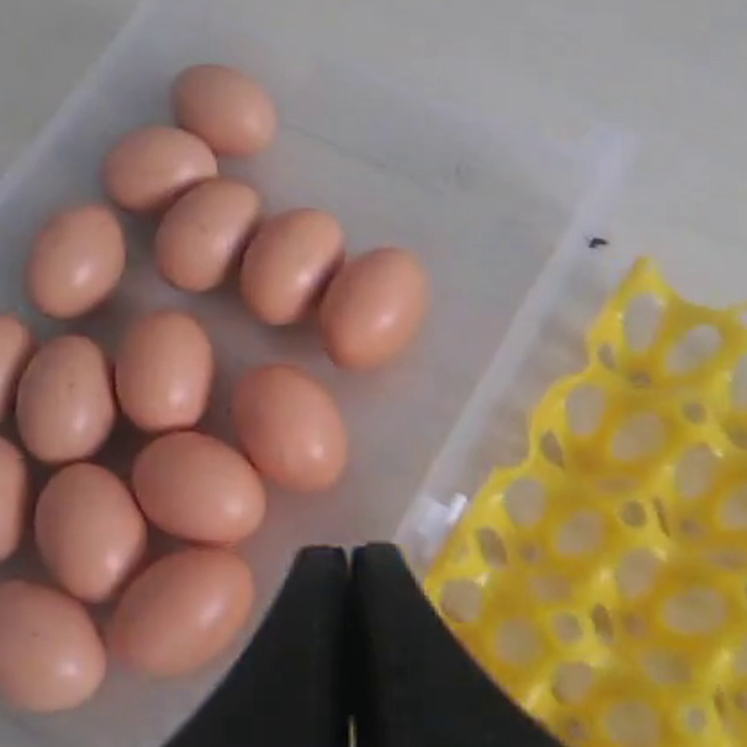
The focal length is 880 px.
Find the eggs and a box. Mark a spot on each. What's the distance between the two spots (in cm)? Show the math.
Eggs: at (289, 428), depth ≈ 34.8 cm
Box: at (517, 355), depth ≈ 40.4 cm
Gap across the image ≈ 10.6 cm
Depth gap = 40.4 - 34.8 = 5.6 cm
Straight-line distance = sqrt(gap across the image^2 + depth gap^2) = sqrt(10.6^2 + 5.6^2) = 12.0 cm
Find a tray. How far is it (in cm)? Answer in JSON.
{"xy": [731, 564], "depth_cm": 32.7}
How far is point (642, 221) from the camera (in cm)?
42.6
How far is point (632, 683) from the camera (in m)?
0.315
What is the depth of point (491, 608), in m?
0.335
